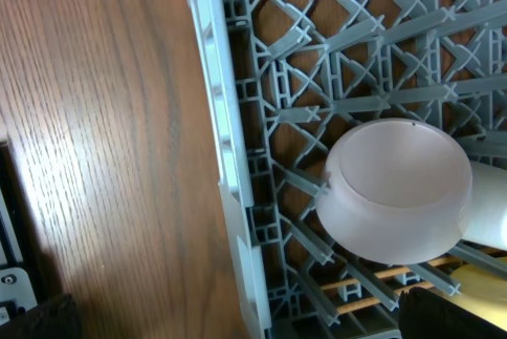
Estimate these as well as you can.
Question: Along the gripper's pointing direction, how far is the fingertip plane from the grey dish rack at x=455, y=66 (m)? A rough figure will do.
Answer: 0.27

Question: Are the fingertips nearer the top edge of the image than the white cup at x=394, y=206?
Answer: no

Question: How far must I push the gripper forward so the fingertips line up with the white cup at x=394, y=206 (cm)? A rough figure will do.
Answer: 13

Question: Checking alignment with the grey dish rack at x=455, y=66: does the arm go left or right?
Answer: right

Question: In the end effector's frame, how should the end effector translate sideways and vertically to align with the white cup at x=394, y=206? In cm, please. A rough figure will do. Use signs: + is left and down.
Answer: -11, 4

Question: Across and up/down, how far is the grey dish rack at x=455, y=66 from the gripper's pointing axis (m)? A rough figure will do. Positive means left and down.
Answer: -0.21, -0.04

